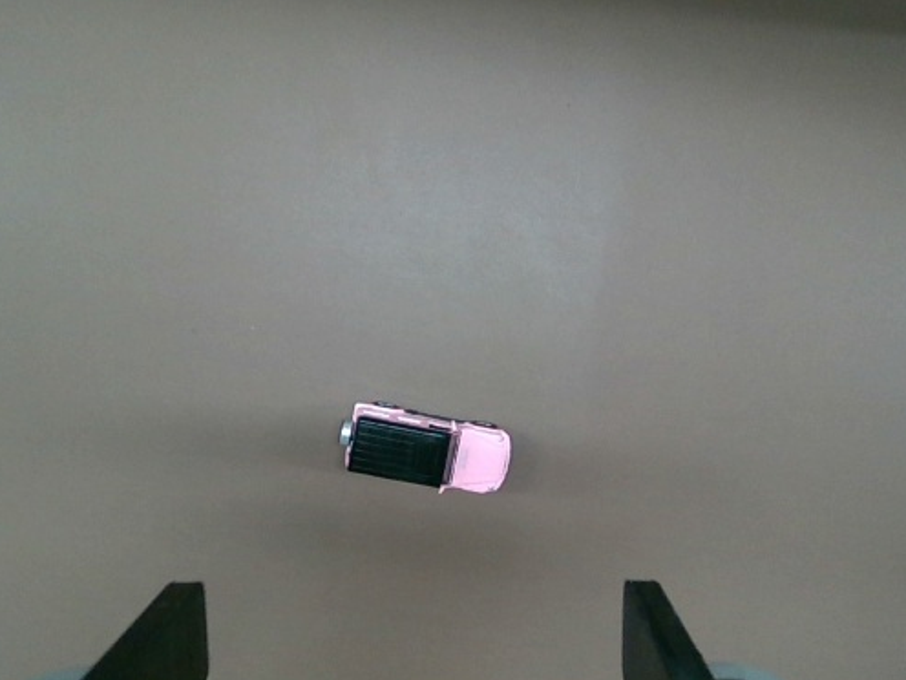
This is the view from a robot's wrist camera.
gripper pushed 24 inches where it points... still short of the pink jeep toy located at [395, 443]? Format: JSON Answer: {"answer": false}
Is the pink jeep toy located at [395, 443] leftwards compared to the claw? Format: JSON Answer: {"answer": true}
